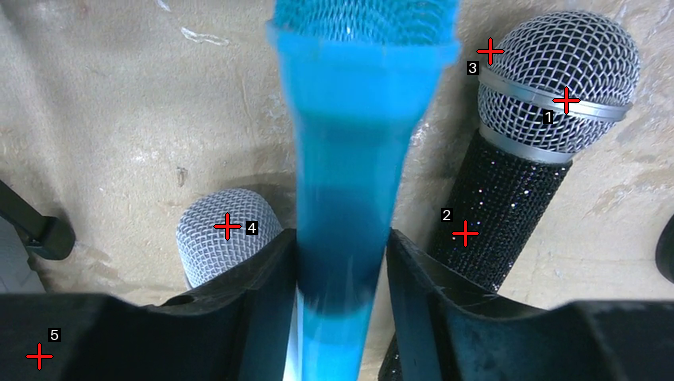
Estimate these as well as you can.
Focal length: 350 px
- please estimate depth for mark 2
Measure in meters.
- About 0.153 m
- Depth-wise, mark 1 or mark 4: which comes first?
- Mark 1
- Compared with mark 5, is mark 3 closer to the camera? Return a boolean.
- False
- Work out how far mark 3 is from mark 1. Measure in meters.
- About 0.049 m
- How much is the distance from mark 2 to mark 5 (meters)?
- About 0.146 m
